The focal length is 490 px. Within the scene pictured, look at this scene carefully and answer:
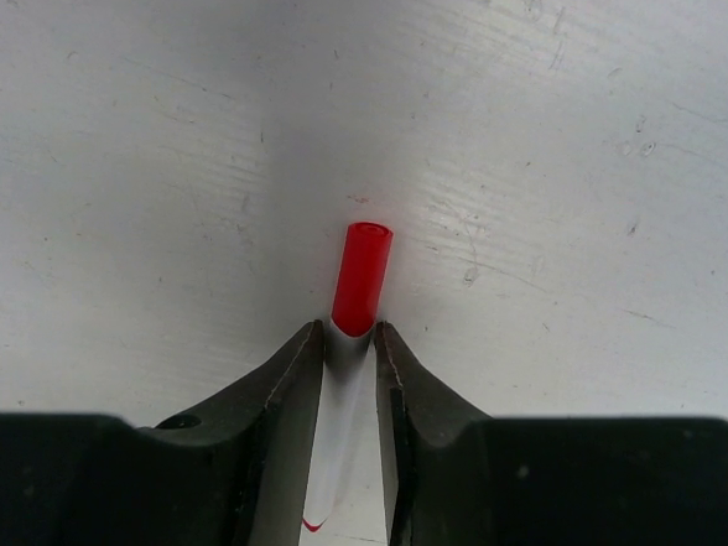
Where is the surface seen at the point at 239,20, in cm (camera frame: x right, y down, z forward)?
(-2.8, -5.6, 10.8)

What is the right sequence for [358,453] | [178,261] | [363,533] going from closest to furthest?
[178,261] < [358,453] < [363,533]

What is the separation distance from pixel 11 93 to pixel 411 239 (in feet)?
0.340

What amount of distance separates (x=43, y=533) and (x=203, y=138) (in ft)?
0.342

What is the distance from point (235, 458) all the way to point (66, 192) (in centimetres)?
10.0

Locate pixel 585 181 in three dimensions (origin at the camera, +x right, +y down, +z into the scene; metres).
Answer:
(0.059, -0.024, 0.129)

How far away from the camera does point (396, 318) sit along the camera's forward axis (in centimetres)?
14.9

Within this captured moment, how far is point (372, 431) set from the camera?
172mm

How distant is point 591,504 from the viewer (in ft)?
0.100

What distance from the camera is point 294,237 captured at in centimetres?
13.4

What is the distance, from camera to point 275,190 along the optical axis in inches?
5.02

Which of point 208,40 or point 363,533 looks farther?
point 363,533

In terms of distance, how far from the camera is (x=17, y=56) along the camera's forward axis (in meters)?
0.110

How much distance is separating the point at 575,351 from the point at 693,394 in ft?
0.172

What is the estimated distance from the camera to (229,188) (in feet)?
0.416

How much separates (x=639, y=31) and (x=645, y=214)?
0.158 ft

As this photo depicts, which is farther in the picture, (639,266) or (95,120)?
(639,266)

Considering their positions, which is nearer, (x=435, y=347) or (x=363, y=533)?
(x=435, y=347)

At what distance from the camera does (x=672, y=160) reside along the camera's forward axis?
0.415 feet

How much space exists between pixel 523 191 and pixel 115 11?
4.18 inches

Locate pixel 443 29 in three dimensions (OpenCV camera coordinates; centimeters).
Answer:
(1.8, -5.6, 11.0)

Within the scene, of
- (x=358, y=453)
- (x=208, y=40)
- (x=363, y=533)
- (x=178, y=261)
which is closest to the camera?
(x=208, y=40)

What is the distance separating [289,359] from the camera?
10.9 centimetres
